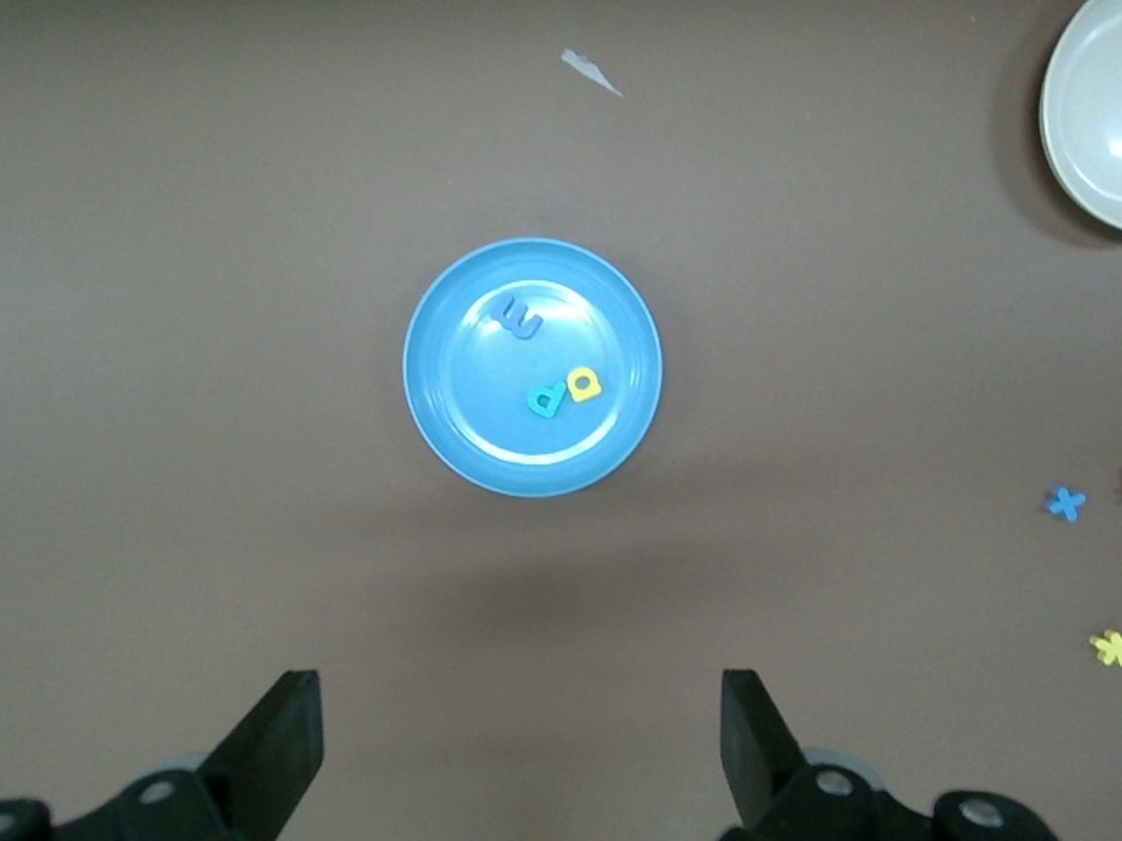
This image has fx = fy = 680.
Prompt: I'm wondering whether the blue plate is less wide than 13 cm. True or false?
Response: false

